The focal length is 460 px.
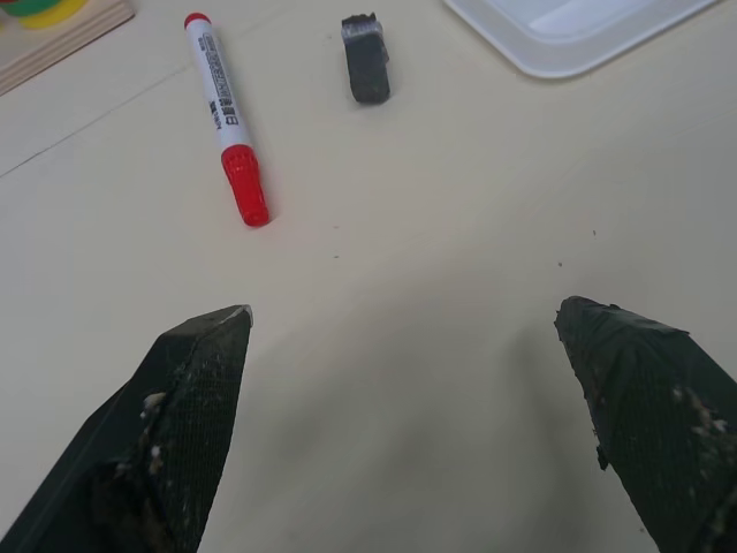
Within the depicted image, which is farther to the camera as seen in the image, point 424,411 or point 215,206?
point 215,206

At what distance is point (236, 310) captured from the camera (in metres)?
0.097

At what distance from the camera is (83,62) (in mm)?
261

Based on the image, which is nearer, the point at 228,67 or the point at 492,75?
the point at 492,75

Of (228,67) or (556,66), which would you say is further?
(228,67)

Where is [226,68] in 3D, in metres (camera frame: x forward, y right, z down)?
(0.223, -0.071, -0.103)

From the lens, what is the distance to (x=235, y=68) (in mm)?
225

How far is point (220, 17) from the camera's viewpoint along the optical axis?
248mm

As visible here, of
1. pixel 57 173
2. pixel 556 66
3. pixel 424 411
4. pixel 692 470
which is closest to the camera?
pixel 692 470

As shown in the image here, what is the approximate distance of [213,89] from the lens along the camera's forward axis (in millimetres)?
202

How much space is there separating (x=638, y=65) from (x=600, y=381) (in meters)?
0.138

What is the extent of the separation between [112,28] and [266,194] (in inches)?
6.97

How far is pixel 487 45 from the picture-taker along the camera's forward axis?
192 mm

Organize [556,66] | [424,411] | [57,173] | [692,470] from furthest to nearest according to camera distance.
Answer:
[57,173] > [556,66] > [424,411] > [692,470]

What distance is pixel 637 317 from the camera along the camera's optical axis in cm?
8.4

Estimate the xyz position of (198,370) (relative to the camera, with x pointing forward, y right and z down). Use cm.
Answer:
(7.2, -2.7, 1.4)

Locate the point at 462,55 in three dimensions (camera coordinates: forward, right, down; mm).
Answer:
(193, 39, -95)

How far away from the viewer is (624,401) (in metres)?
0.076

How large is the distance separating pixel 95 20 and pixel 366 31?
177 millimetres

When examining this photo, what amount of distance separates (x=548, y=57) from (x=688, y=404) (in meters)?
0.157

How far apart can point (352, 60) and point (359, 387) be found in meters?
0.134

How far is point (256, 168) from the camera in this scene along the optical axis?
0.182m

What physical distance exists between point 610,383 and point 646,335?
1.1 cm
